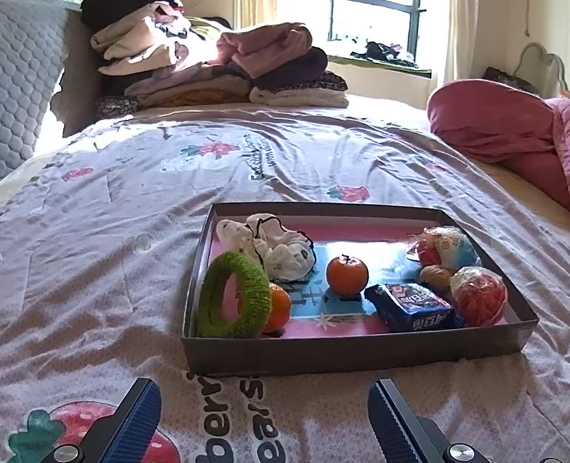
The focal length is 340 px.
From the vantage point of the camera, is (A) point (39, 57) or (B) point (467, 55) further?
(B) point (467, 55)

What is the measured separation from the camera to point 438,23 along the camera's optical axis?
8.267ft

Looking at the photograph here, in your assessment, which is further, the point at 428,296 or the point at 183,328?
the point at 428,296

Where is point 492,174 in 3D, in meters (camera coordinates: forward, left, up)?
(0.741, -0.516, 0.165)

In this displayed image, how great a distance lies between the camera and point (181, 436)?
0.568 ft

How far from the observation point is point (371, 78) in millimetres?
2735

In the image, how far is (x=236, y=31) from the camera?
116.1cm

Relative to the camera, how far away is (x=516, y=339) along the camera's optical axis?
0.24 m

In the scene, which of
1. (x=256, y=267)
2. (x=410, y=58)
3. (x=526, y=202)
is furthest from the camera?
(x=410, y=58)

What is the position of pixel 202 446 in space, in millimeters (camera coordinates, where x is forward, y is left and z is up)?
(169, 49, -125)

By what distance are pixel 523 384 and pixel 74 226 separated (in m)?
0.53

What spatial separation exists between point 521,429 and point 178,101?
1.35 m

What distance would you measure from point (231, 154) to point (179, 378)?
0.49m

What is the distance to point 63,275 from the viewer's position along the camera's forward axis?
302mm

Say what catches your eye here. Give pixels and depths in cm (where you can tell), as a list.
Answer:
- shallow cardboard tray (357, 351): 22.4 cm
- green fuzzy ring (233, 294)
- strawberry-print bedspread (51, 290): 27.2 cm
- red wrapped ball (480, 297): 24.3 cm
- blue-and-white wrapped toy egg (448, 247): 31.7 cm
- small orange (280, 307): 24.6 cm

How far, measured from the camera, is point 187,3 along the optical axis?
2213 millimetres

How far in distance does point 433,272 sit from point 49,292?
36.9cm

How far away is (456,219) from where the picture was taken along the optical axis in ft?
1.58
